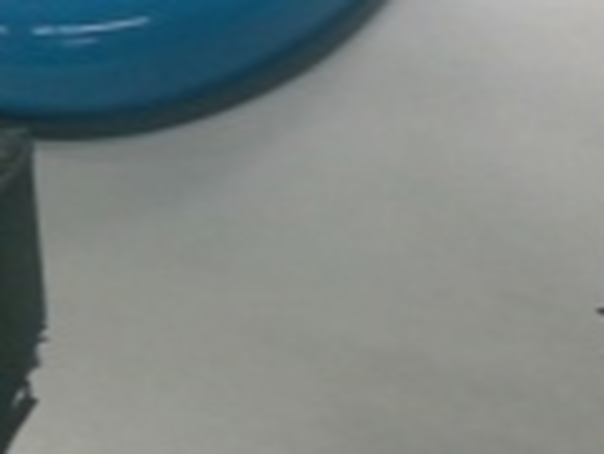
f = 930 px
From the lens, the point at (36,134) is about 177 millimeters away.
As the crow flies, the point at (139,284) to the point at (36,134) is 40 millimeters.
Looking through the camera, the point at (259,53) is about 175 millimeters away.
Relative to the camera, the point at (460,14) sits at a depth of 189 millimeters.
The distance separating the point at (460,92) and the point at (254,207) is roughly 46 millimeters.
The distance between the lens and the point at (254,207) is 167 millimeters.
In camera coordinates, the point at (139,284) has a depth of 161 millimeters.
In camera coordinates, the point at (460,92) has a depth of 179 millimeters.
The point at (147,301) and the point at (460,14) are 86 millimeters apart.
